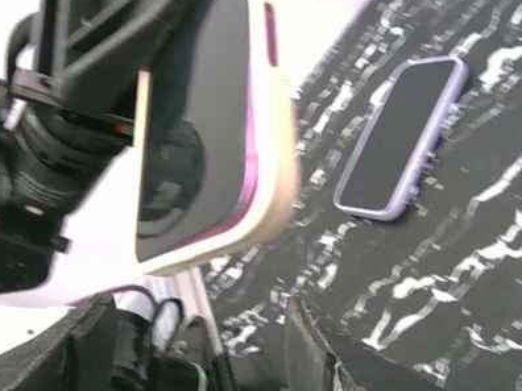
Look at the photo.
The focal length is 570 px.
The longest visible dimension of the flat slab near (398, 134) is sixteen centimetres.
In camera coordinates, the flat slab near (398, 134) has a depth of forty-nine centimetres.
